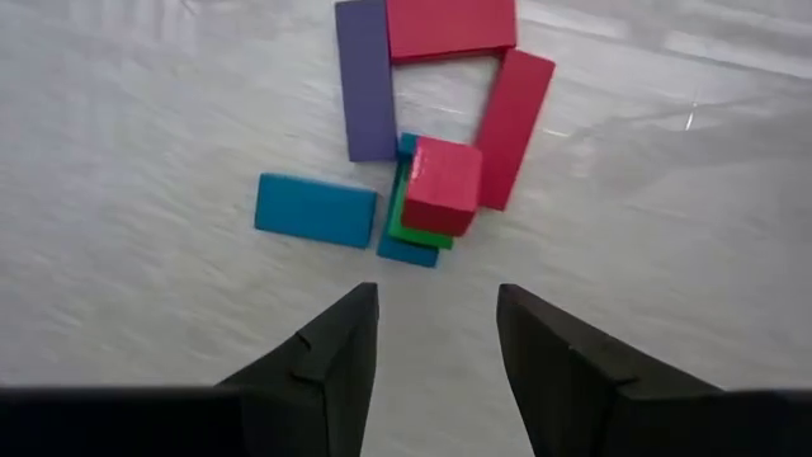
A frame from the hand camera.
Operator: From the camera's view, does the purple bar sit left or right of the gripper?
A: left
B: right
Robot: A
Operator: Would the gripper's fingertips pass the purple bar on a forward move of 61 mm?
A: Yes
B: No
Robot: B
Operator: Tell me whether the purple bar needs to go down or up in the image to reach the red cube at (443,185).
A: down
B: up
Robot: A
